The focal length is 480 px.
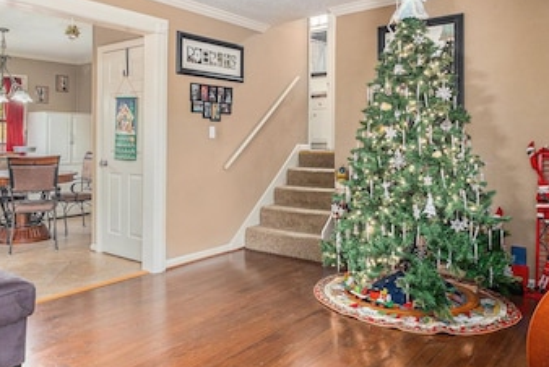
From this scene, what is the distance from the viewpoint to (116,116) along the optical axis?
15.1 feet

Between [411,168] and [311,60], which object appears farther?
[311,60]

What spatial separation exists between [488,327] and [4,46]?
6.90 metres

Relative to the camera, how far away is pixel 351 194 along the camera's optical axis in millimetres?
3459

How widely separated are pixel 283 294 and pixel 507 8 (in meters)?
2.81

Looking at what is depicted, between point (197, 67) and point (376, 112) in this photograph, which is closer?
point (376, 112)

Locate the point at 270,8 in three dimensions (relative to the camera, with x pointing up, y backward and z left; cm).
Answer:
(171, -461, 5)

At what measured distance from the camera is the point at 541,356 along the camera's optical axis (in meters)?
1.13

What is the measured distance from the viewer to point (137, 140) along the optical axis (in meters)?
4.41

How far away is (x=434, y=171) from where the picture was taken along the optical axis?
3218 mm

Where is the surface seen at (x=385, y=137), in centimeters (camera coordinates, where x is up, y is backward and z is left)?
(32, -331, -74)

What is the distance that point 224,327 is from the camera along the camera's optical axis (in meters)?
2.99

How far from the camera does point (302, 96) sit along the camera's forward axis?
605 centimetres

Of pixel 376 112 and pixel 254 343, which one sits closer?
pixel 254 343

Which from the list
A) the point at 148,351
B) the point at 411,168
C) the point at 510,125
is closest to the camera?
the point at 148,351

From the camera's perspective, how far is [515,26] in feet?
12.5

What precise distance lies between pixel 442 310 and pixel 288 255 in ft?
6.28

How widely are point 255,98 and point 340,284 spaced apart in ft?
7.54

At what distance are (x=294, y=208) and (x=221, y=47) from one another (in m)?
1.84

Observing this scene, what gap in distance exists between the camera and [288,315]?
320cm

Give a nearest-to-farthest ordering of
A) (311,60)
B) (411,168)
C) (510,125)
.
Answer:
(411,168) < (510,125) < (311,60)

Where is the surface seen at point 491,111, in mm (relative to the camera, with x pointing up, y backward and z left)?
(591, -3976, -1728)

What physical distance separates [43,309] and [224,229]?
207 centimetres
